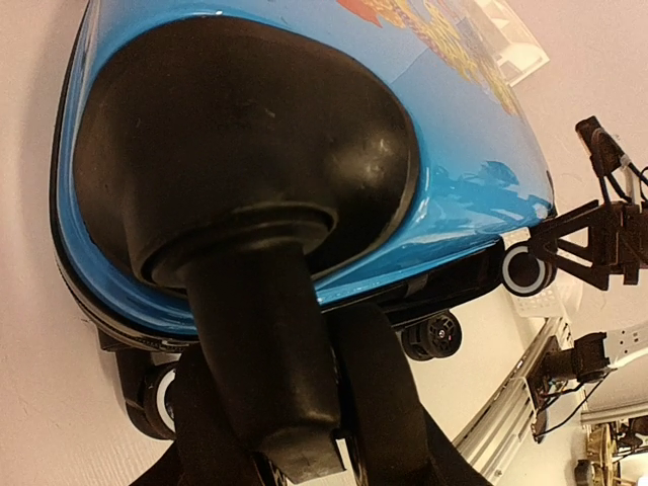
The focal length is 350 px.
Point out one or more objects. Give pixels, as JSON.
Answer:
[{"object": "black wheel mount", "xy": [244, 152]}]

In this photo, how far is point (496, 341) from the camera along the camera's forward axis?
0.495m

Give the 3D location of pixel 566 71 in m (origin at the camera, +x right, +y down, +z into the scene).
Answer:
(0.558, -0.366, 0.561)

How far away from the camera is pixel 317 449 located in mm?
58

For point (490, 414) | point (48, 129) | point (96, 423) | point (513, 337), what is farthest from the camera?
point (513, 337)

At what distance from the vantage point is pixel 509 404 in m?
0.449

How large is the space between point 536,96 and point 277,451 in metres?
0.849

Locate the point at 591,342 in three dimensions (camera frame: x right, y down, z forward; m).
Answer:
(0.489, 0.186, 0.452)

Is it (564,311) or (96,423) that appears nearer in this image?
(96,423)

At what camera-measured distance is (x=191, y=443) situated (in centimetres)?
5.6

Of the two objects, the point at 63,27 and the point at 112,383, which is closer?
the point at 112,383

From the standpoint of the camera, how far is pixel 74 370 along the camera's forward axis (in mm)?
194

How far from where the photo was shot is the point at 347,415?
2.60 inches

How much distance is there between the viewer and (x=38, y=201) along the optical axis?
0.217 meters

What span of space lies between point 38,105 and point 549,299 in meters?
0.737

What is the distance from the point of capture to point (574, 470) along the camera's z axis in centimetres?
53.1

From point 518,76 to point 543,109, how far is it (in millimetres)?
109

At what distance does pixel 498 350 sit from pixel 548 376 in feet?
0.563
